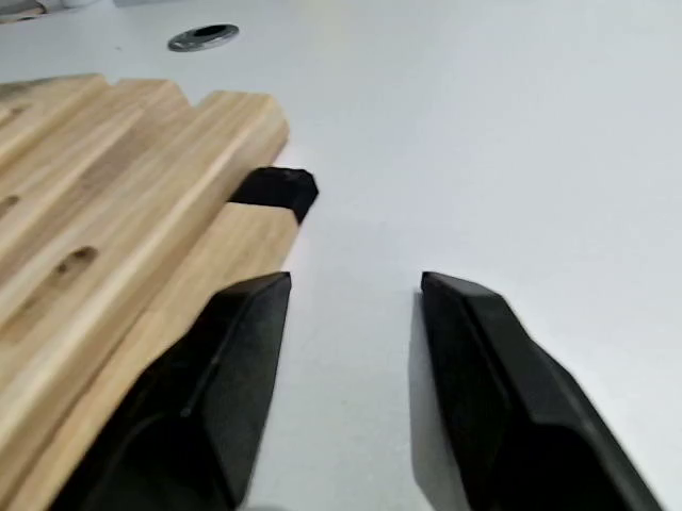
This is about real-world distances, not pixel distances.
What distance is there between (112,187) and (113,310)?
53mm

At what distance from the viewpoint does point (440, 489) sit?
69mm

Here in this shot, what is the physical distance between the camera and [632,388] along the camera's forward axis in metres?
0.074

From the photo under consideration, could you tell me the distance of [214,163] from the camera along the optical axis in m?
0.117

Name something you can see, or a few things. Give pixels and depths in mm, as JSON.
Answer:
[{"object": "outermost bar", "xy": [160, 318], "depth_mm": 89}]

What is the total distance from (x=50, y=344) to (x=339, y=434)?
7.1 cm

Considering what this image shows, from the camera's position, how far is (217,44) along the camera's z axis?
26.3cm

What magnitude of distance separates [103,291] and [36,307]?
0.018 meters

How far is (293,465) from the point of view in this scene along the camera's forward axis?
0.074 metres

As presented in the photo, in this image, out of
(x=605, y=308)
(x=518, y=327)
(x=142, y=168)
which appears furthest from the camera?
(x=142, y=168)

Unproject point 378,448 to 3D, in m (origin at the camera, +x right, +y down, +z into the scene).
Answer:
(0.008, 0.040, 0.073)

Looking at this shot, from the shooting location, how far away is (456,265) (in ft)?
0.334

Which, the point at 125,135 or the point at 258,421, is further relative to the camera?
the point at 125,135

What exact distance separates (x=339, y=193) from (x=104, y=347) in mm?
91

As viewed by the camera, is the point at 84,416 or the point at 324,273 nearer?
the point at 84,416

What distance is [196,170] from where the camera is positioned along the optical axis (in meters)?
0.115

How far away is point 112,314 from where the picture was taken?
0.271 feet

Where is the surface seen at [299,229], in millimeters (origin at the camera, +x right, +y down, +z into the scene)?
(-16, -16, 119)
